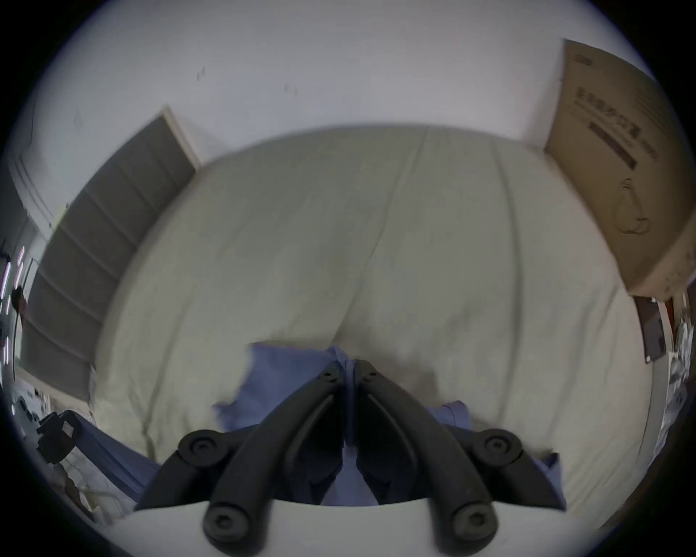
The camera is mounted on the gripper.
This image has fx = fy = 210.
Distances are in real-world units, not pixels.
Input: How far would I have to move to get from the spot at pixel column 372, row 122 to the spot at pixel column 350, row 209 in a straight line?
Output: 46.4 centimetres
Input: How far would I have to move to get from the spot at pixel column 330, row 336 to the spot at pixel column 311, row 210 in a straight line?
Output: 23.0 centimetres
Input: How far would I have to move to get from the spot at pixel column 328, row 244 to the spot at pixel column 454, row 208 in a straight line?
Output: 21.7 centimetres
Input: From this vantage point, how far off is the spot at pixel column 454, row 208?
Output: 30.1 centimetres
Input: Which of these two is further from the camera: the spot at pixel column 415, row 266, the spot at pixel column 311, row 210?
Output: the spot at pixel column 311, row 210
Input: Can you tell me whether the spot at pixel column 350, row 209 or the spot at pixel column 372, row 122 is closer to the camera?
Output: the spot at pixel column 350, row 209
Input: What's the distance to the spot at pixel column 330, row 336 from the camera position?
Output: 23.7 centimetres
